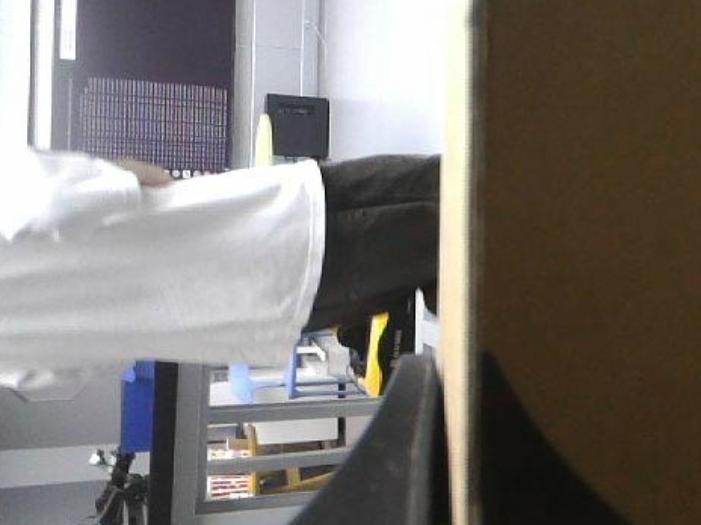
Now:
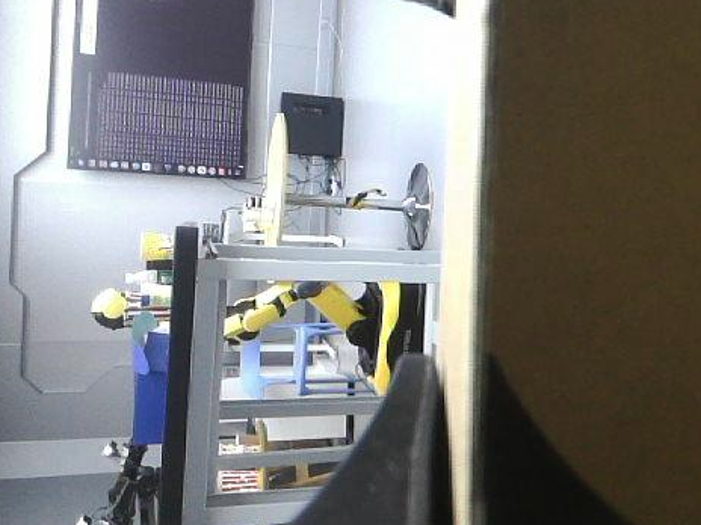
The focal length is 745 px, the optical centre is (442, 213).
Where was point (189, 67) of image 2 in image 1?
[170, 69]
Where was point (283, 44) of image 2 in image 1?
[266, 45]
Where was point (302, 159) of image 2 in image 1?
[289, 160]
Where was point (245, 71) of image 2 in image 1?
[228, 73]
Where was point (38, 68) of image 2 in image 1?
[18, 73]
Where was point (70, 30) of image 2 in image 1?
[49, 36]
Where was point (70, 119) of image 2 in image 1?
[51, 124]
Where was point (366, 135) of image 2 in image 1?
[352, 135]
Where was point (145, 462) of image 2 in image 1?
[133, 470]
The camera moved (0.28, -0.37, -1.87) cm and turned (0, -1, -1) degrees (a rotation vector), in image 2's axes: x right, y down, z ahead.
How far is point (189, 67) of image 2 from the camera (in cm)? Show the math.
Same point in image 1: (170, 69)
Lens distortion: small
With the camera's turn undone = (170, 69) rotated by (0, 1, 1) degrees = (187, 65)
Parallax in x = 187 - 189 = -2 px, too small to triangulate
Depth by eye ≈ 488.7 cm
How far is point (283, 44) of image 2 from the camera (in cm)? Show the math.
Same point in image 1: (266, 45)
Lens distortion: small
With the camera's turn undone = (266, 45) rotated by (0, 1, 1) degrees = (283, 43)
Parallax in y = 43 - 44 = -1 px, too small to triangulate
Depth by eye ≈ 511.2 cm
